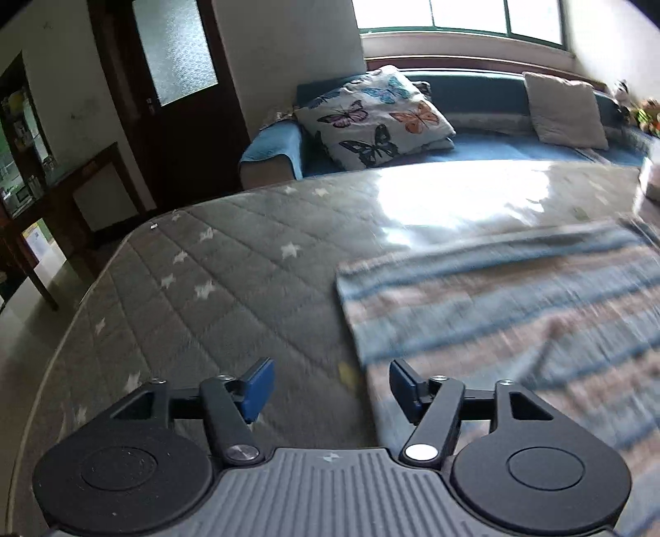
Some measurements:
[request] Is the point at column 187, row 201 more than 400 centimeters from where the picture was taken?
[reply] nope
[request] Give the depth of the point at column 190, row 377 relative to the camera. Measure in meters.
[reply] 0.223 meters
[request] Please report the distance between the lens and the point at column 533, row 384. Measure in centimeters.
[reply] 16.6 centimeters
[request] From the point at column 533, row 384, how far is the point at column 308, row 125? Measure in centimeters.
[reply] 142.5 centimeters
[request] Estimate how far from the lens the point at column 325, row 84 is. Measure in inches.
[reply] 55.4 inches
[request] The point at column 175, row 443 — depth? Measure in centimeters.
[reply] 5.8 centimeters
